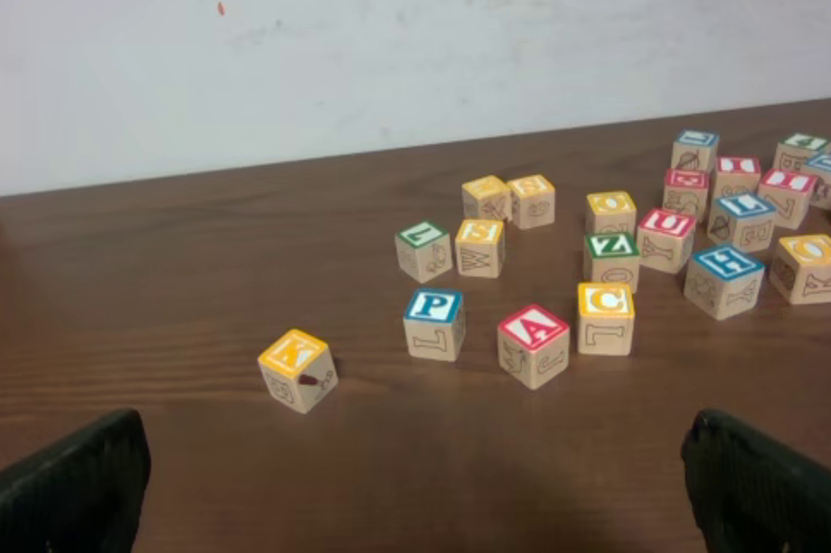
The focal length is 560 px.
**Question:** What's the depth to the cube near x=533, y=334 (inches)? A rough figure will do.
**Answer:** 12 in

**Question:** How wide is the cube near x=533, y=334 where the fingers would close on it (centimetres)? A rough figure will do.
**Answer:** 4 cm

